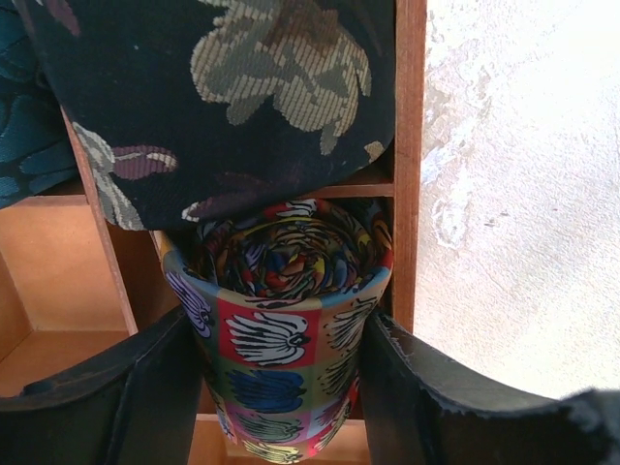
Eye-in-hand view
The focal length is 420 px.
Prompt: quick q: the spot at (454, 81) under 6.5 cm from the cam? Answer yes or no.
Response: no

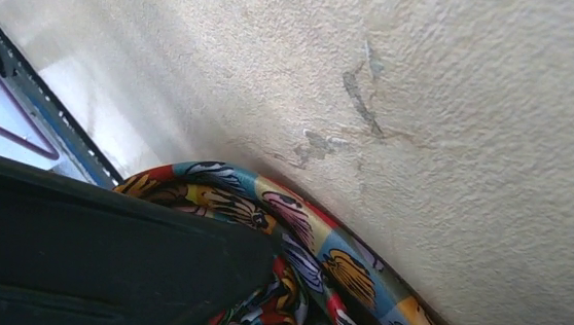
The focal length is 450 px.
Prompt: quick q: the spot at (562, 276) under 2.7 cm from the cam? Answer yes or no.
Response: no

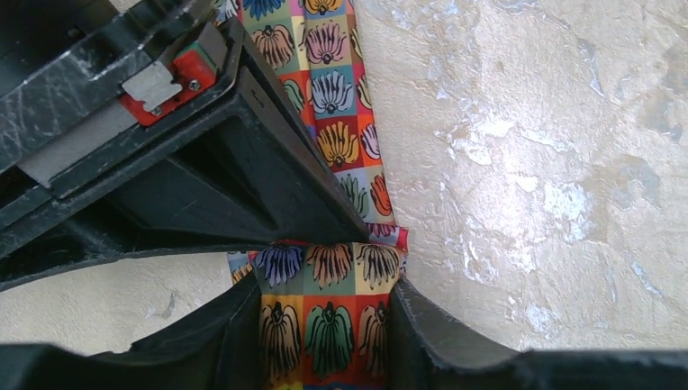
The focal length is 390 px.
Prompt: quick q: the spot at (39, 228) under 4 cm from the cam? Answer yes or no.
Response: no

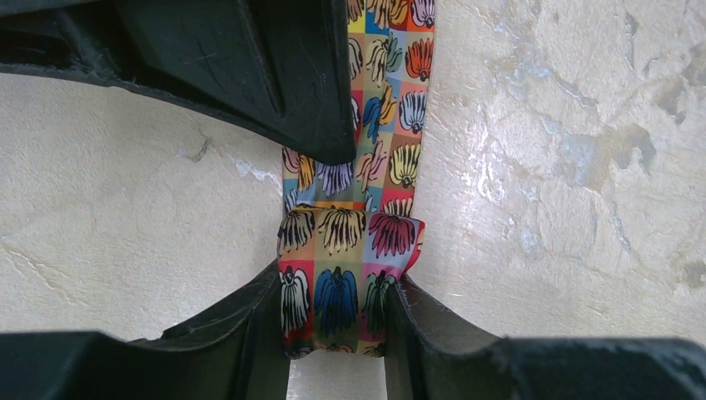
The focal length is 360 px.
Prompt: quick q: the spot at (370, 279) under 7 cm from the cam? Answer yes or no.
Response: no

